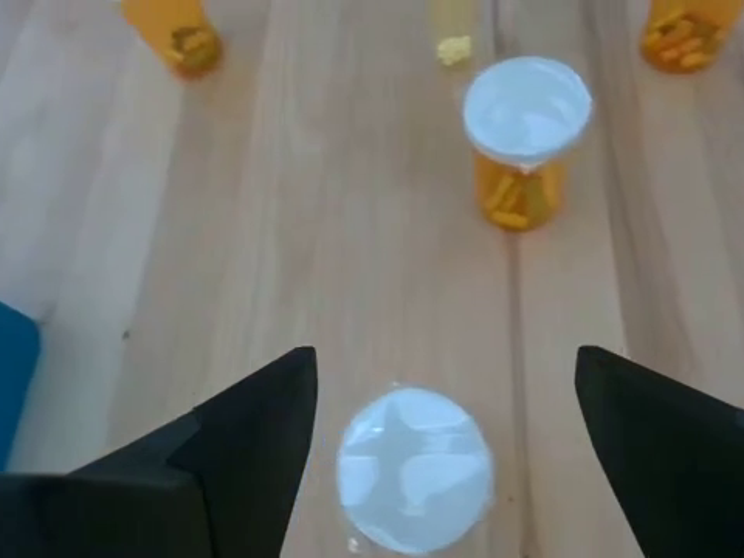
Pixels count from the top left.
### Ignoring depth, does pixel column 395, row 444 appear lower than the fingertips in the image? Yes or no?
yes

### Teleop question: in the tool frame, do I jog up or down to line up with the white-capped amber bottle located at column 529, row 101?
up

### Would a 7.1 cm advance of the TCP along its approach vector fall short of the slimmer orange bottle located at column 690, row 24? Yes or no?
yes

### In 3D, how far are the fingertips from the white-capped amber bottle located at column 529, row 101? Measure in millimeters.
116 mm

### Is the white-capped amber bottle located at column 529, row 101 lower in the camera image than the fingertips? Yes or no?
no

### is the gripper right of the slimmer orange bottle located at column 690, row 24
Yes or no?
no

